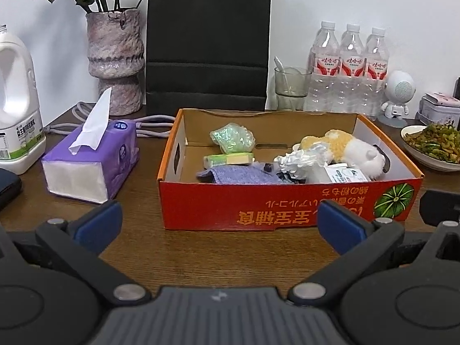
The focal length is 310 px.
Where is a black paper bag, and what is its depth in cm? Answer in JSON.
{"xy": [206, 24], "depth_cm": 60.0}
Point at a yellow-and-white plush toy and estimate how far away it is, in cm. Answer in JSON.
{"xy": [346, 149], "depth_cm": 44.8}
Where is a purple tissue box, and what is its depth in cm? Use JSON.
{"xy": [90, 175], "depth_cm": 37.1}
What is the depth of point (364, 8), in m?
0.647
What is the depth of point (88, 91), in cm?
79.8
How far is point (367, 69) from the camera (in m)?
0.658
